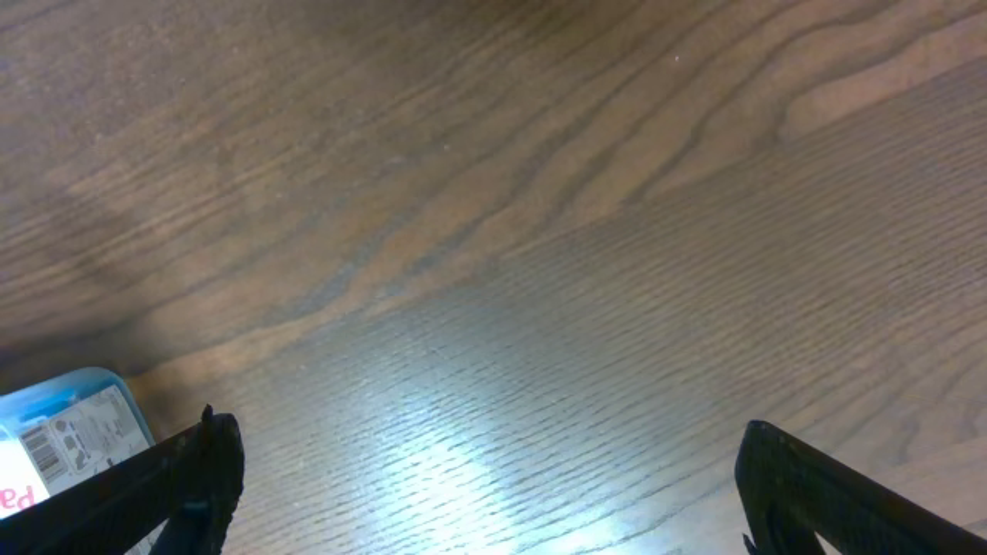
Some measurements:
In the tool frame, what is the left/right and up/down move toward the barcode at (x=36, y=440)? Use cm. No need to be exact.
Left 19cm, down 8cm
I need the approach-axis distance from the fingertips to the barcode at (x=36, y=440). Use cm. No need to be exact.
9cm
